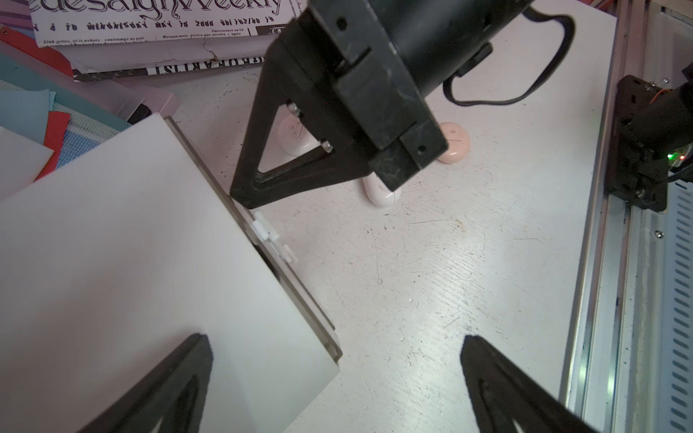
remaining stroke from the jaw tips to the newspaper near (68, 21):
209 mm
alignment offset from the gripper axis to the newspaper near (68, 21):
left: 255 mm; up: 134 mm
